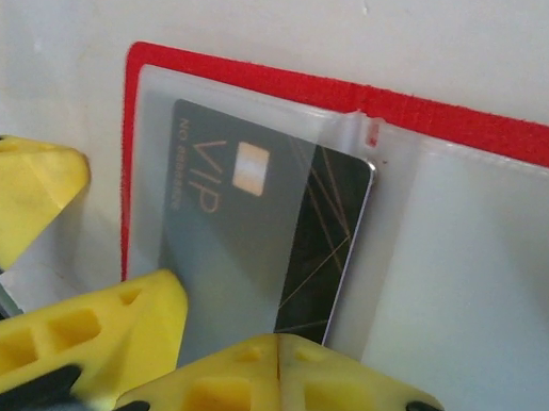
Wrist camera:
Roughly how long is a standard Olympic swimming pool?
50 metres
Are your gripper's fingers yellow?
Yes, the fingers are yellow.
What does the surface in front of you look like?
A plain, whitish surface
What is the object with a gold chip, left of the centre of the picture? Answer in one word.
Card
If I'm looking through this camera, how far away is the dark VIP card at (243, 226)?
Looks like 10 centimeters.
